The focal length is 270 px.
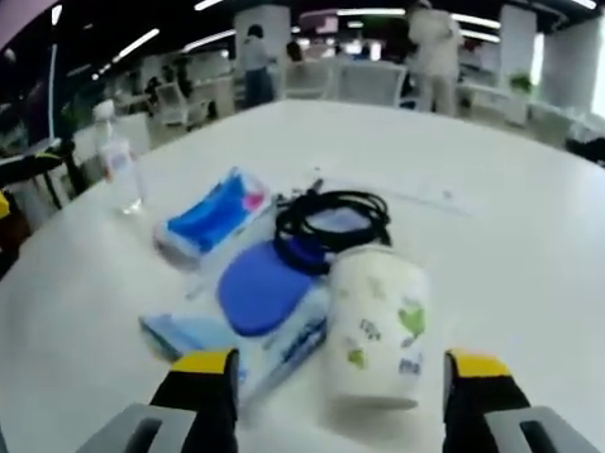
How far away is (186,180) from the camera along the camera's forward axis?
16.83 inches

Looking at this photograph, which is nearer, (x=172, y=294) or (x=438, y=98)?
(x=172, y=294)

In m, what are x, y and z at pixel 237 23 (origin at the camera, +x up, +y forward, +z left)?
(3.938, 4.022, 1.422)

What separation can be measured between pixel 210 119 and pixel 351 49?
2446mm

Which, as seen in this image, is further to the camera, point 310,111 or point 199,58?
point 199,58

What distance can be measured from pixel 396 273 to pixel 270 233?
0.498 ft

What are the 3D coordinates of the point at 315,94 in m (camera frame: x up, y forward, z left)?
(1.413, 2.621, -0.107)

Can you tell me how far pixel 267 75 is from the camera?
302.8 centimetres

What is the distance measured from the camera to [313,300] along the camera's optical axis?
19.7 centimetres

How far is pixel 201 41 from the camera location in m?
4.15

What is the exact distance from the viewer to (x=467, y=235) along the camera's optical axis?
250 millimetres

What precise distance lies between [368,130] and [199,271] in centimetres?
48.3

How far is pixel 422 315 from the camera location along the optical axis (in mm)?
126

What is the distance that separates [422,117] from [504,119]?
2.27 m

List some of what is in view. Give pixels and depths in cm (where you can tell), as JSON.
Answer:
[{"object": "round blue lid", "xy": [265, 294], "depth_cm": 20.1}, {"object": "blue packet", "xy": [205, 215], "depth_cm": 28.5}, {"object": "white paper cup", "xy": [376, 325], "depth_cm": 11.7}, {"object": "coiled black cable", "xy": [332, 218]}, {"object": "white table", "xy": [553, 243], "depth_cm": 22.0}]

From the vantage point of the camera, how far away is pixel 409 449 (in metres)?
0.10

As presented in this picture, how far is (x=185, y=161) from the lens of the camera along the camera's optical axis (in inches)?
20.24

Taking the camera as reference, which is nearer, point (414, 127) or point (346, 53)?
point (414, 127)
